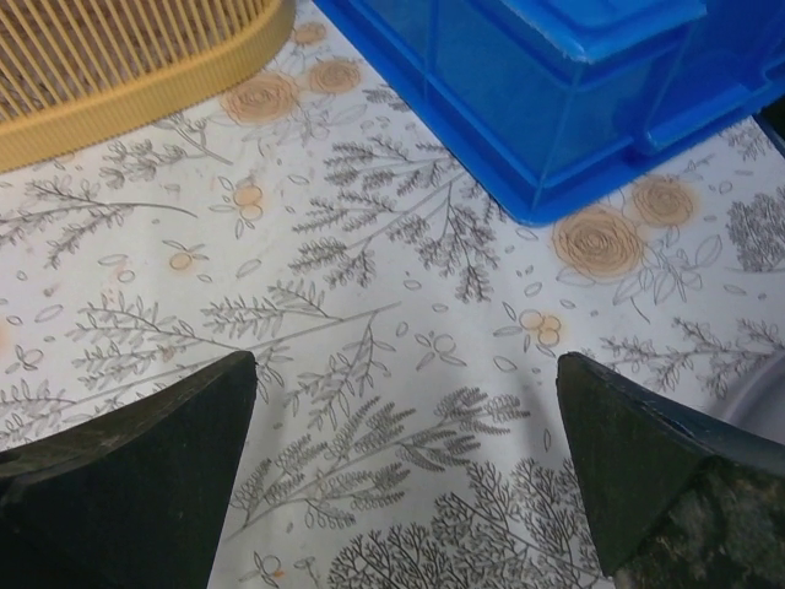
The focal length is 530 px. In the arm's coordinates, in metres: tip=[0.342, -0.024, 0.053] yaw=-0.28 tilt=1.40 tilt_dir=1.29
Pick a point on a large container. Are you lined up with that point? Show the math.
Large container: at (566, 91)
Going straight down, the gripper lands at: (404, 420)
Gap right in the image ≈ 0.055 m
Gap up in the image ≈ 0.092 m
Image right, in the arm's axes = (cos(yaw), sin(yaw)) = (cos(-0.28), sin(-0.28)) = (0.961, -0.276)
Image up, in the arm's axes = (-sin(yaw), cos(yaw)) = (0.276, 0.961)
Move = gap right · image right + gap up · image up = 0.055 · (0.961, -0.276) + 0.092 · (0.276, 0.961) = (0.078, 0.073) m
New position = tip + move = (0.342, -0.024) + (0.078, 0.073) = (0.420, 0.049) m
Distance to move = √(0.078² + 0.073²) = 0.107 m
Lined up (within 0.02 m)? 0.107 ≥ 0.02, so no
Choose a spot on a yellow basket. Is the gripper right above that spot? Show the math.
Yellow basket: at (21, 79)
Going straight down, the gripper lands at: (404, 420)
Gap right in the image ≈ -0.168 m
Gap up in the image ≈ 0.139 m
Image right, in the arm's axes = (cos(yaw), sin(yaw)) = (cos(-0.28), sin(-0.28)) = (0.961, -0.276)
Image up, in the arm's axes = (-sin(yaw), cos(yaw)) = (0.276, 0.961)
Move = gap right · image right + gap up · image up = -0.168 · (0.961, -0.276) + 0.139 · (0.276, 0.961) = (-0.123, 0.180) m
New position = tip + move = (0.342, -0.024) + (-0.123, 0.180) = (0.219, 0.156) m
Distance to move = √((-0.123)² + 0.180²) = 0.218 m
Lined up (within 0.02 m)? 0.218 ≥ 0.02, so no
